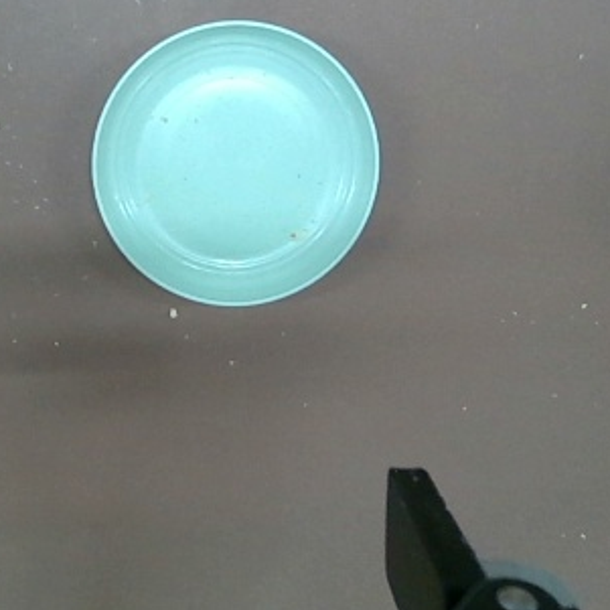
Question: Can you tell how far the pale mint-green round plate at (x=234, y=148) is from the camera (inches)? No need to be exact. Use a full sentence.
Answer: The z-distance from the camera to the pale mint-green round plate at (x=234, y=148) is 22in.

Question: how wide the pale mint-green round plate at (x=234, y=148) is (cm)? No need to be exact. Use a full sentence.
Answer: The pale mint-green round plate at (x=234, y=148) is roughly 20cm across.

